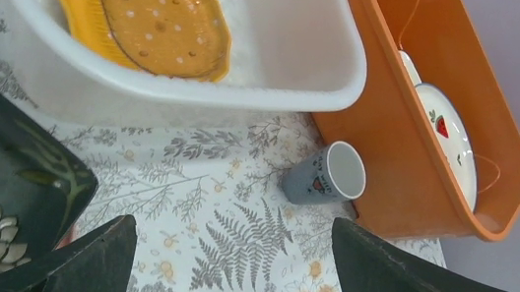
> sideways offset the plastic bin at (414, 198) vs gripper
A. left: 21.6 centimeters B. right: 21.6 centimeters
B
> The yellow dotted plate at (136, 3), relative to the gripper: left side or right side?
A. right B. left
B
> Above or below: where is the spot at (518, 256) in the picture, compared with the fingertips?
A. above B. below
B
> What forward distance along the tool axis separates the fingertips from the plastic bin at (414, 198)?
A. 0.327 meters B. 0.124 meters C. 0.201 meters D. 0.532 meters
C
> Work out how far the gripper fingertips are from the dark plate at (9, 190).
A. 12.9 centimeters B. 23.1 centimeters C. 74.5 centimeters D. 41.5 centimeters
B
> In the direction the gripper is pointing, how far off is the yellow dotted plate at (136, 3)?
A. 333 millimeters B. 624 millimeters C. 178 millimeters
A
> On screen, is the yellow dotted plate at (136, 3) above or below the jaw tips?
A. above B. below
A
